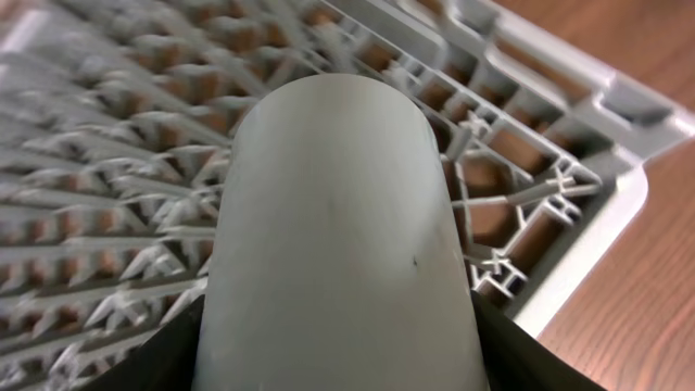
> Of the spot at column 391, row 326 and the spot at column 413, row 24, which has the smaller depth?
spot at column 391, row 326
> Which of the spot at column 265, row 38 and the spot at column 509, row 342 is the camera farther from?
spot at column 265, row 38
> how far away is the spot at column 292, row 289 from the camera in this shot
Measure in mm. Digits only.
69
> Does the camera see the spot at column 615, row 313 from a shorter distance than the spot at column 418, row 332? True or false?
false
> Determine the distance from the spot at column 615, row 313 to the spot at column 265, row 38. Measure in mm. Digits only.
341
